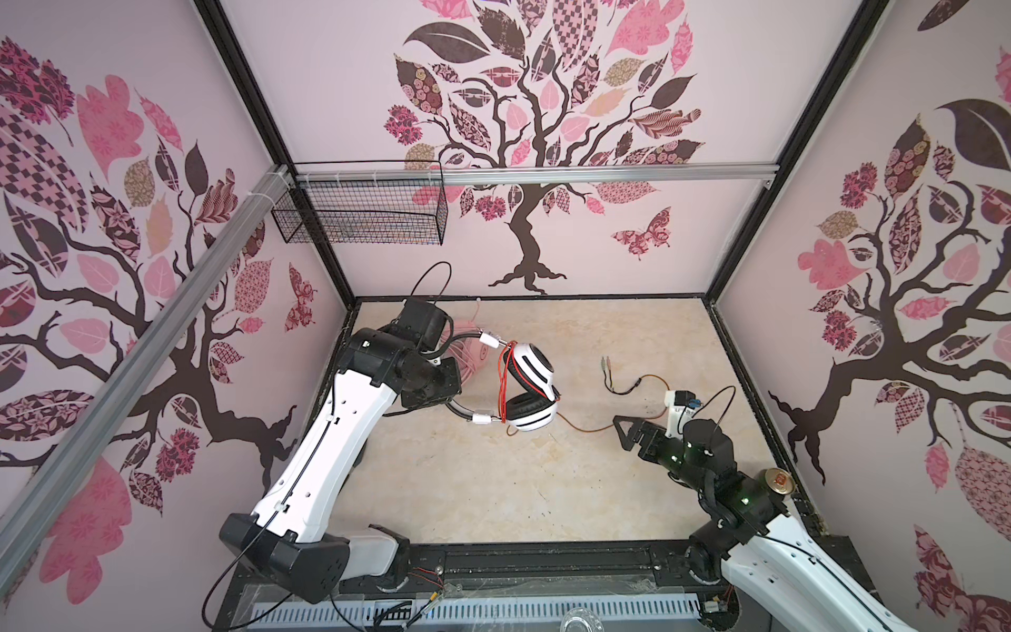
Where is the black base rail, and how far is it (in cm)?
(670, 568), 74.9 cm
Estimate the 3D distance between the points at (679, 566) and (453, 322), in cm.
65.3
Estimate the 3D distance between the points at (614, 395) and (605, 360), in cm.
11.2
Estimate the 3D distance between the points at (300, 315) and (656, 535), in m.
1.002
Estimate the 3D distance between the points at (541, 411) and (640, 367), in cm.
52.4
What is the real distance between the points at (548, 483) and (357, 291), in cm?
87.6
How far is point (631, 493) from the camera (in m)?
0.854
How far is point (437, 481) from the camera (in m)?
0.894
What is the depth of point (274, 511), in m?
0.389
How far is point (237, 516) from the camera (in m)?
0.390
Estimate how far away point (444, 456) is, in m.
0.910
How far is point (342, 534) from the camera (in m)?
0.516
